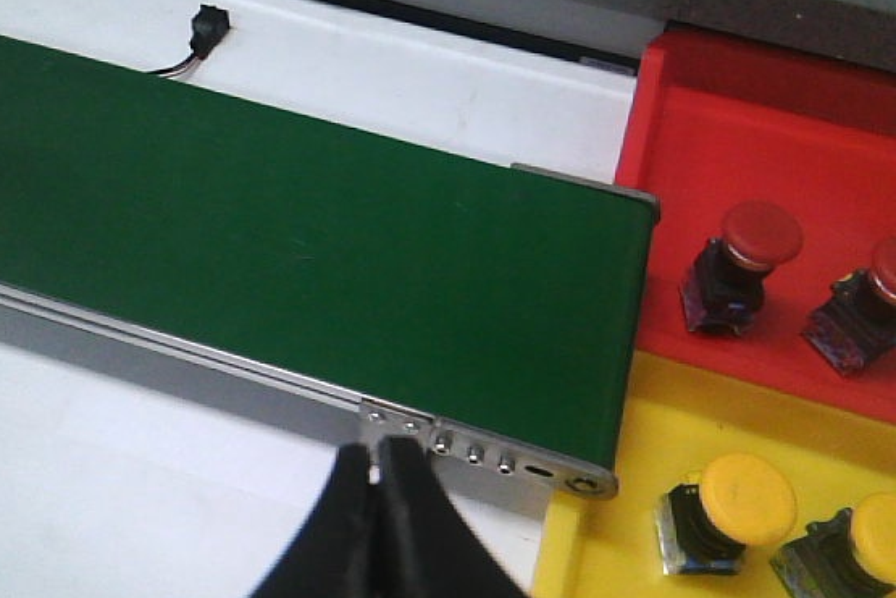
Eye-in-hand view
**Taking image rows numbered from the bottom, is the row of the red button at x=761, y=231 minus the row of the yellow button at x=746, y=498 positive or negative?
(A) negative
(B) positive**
B

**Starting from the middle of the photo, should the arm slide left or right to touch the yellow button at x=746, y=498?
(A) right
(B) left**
A

